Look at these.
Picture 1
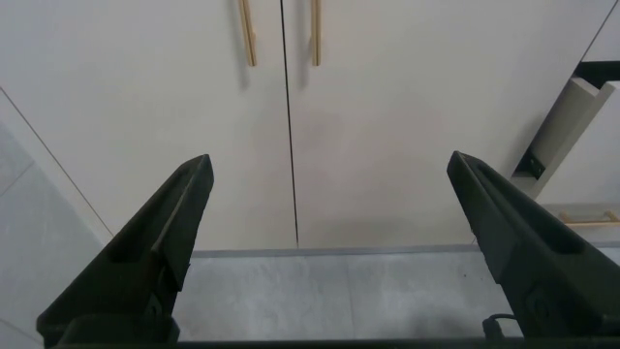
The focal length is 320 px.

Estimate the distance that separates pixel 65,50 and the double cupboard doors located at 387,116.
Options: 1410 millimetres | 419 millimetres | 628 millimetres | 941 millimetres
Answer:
419 millimetres
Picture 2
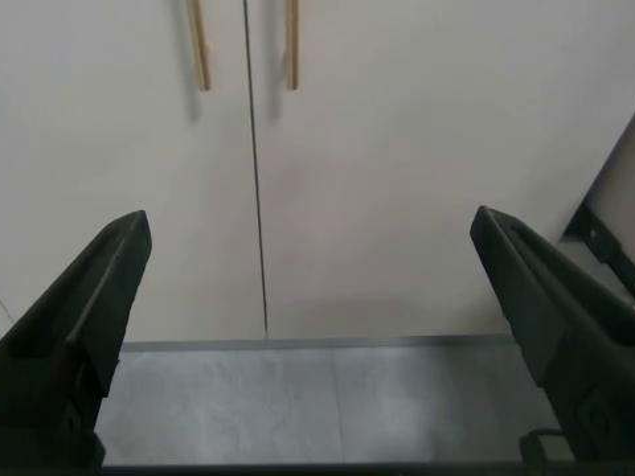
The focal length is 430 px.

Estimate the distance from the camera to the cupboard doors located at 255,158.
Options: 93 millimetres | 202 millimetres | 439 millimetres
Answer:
439 millimetres
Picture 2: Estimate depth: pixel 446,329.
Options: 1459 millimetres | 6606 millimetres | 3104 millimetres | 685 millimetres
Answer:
685 millimetres
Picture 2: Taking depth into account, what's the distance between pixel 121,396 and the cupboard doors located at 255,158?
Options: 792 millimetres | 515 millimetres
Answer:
515 millimetres
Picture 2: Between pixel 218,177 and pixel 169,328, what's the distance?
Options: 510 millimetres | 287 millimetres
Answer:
287 millimetres
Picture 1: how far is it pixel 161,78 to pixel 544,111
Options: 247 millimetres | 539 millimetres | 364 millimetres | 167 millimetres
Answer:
539 millimetres
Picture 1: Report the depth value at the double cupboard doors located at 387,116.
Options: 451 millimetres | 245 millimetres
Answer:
451 millimetres
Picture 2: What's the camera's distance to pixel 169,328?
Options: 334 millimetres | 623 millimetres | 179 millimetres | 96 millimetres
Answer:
623 millimetres
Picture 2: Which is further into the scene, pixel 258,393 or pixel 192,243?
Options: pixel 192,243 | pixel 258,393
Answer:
pixel 258,393
